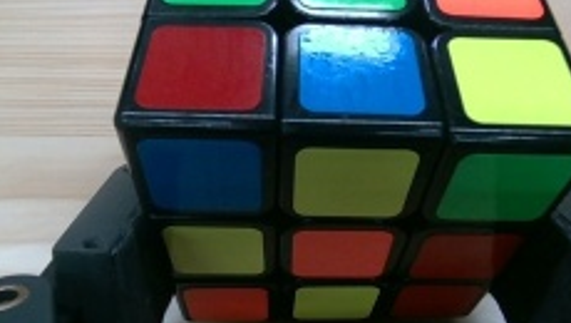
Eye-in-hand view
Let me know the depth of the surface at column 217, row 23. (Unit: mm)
I'd estimate 65 mm.
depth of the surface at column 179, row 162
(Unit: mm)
It's 62 mm away.
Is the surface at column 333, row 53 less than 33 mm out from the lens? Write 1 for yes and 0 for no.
0
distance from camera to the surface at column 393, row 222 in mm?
About 70 mm from the camera.
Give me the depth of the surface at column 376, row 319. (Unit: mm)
I'd estimate 112 mm.
